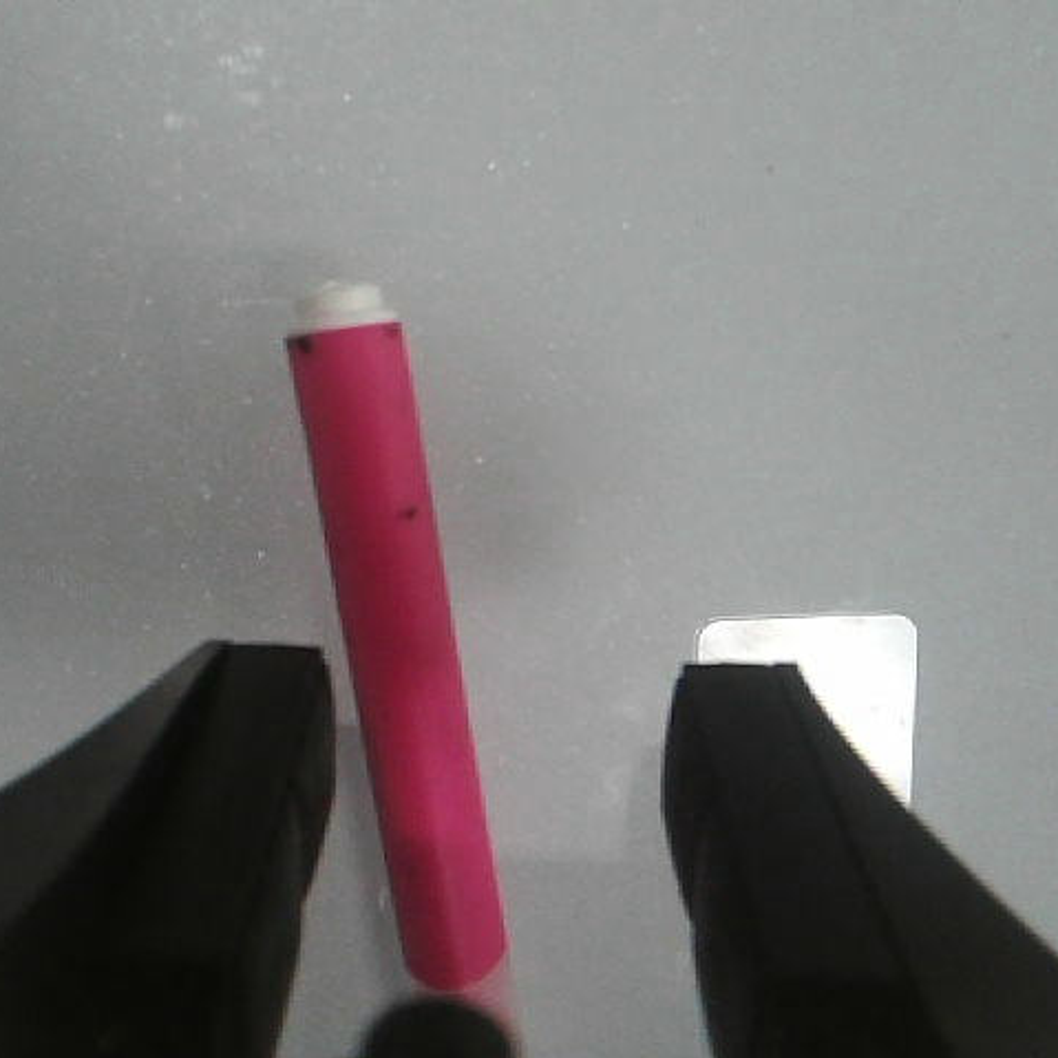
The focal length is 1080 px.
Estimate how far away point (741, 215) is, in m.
0.159
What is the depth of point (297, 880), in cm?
9.4
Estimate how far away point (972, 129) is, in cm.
16.2
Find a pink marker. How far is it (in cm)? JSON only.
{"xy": [347, 352], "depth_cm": 13.9}
